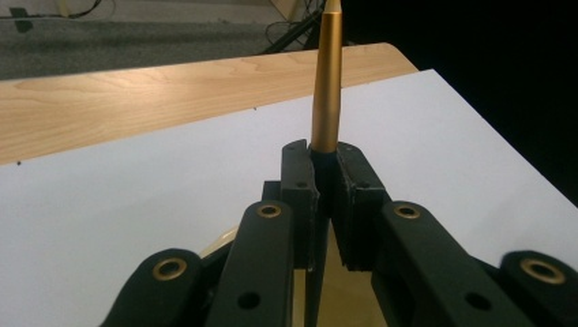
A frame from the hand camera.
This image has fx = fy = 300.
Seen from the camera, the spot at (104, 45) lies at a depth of 1248 millimetres.
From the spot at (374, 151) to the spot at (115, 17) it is 1512 millimetres.
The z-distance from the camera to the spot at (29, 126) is 246 millimetres.
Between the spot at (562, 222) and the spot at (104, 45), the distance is 1551 millimetres.
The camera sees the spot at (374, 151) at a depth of 354 millimetres.
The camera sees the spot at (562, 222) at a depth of 407 millimetres.
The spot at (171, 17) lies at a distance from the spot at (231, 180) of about 1566 millimetres.
